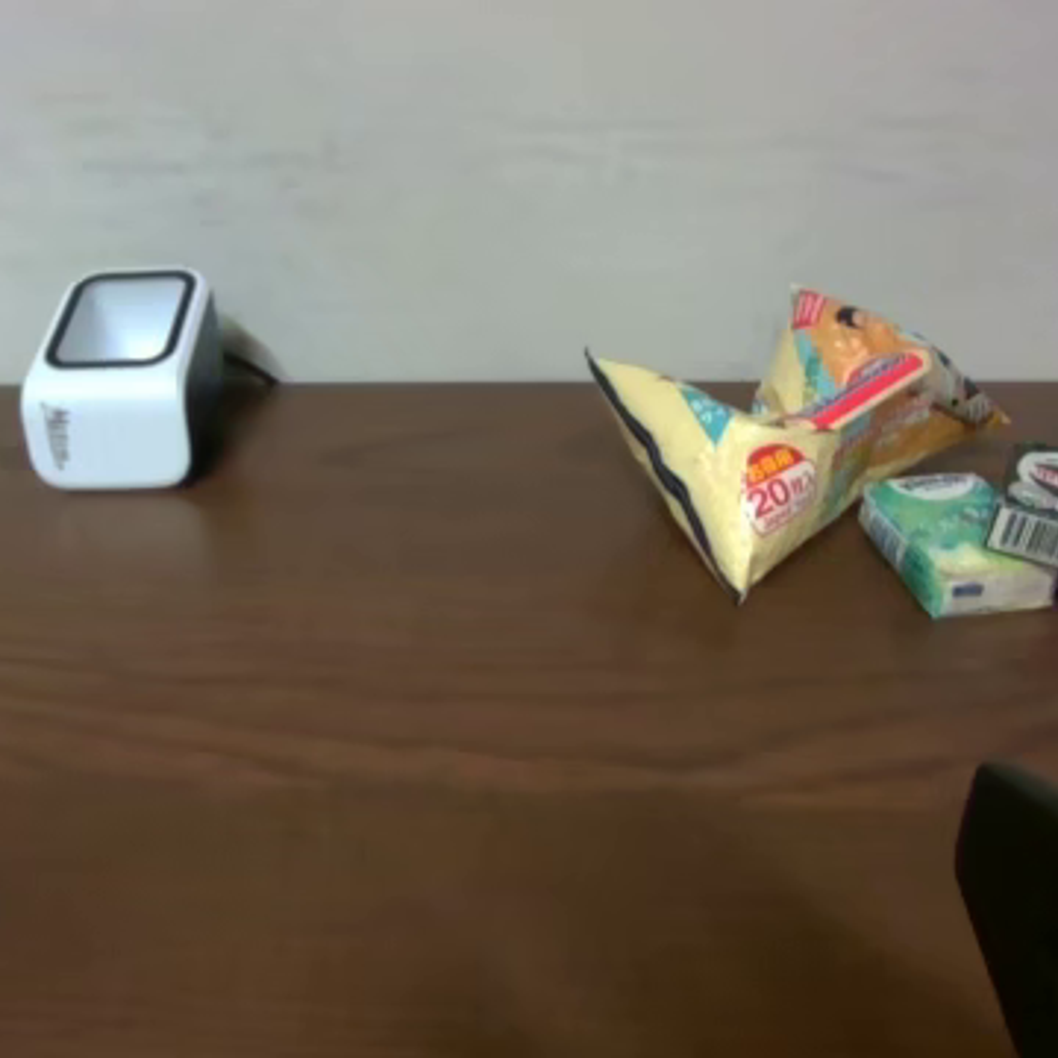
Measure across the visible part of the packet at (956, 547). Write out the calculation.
Actual size ≈ 7.5 cm
Edge pixels: (903, 476), (1004, 610)
Size in the image = √((1004 - 903)² + (610 - 476)²) = 168 px
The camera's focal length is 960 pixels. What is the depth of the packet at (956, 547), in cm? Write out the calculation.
Depth = focal length · actual size / size in the image = 960 · 7.5 / 168 = 42.9 cm
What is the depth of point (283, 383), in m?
0.629
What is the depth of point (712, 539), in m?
0.411
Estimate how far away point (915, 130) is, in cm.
50.7
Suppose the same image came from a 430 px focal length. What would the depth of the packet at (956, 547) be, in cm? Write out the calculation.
Depth = focal length · actual size / size in the image = 430 · 7.5 / 168 = 19.2 cm
